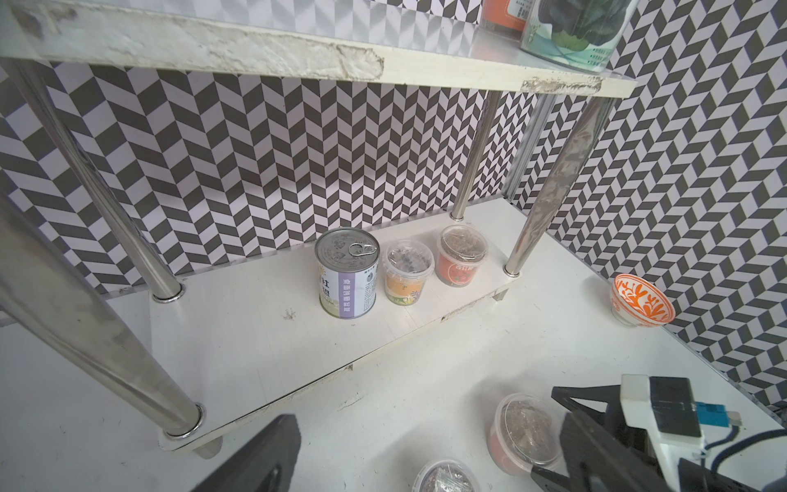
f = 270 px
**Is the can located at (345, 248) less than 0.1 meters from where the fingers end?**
nope

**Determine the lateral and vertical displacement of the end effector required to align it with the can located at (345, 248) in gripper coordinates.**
0.084 meters to the left, 0.045 meters down

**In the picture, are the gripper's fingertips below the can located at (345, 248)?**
yep

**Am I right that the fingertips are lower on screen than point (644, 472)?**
nope

